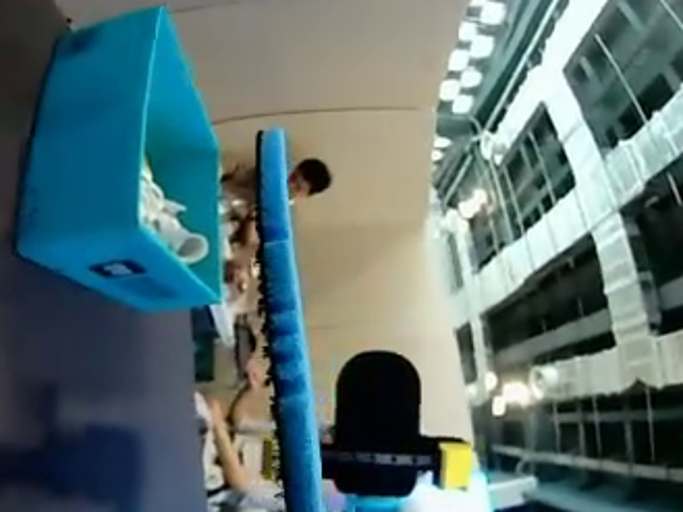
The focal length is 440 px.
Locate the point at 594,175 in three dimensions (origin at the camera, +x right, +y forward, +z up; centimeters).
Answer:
(283.0, 434.0, 104.6)

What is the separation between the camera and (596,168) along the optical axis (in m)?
4.298

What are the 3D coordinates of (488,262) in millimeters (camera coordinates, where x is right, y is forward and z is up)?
(2376, 6856, -35)

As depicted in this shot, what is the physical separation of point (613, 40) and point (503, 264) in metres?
3.697

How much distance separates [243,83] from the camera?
2.156m

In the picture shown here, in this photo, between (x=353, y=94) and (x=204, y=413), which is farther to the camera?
(x=353, y=94)

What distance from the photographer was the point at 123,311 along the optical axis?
0.599 meters

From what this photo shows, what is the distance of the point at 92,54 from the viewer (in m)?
0.407

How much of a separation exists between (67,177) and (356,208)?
2.518 metres

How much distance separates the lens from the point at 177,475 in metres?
0.709

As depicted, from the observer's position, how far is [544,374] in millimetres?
5528

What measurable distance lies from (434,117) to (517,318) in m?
4.845

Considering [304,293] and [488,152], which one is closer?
[304,293]

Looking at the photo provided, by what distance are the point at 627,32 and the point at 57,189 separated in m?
5.602

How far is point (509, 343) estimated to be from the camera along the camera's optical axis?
6539 millimetres

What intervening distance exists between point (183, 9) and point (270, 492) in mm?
2165

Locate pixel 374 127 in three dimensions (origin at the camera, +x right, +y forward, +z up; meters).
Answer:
(0.197, 2.511, 0.764)

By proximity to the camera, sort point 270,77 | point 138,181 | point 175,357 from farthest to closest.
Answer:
point 270,77 → point 175,357 → point 138,181

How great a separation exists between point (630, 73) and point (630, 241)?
1.986 m

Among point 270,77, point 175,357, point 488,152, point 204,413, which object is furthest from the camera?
point 488,152

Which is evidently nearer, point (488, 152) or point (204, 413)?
point (204, 413)

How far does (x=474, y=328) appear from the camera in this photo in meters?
6.970

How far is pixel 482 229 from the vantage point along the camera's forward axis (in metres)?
7.138
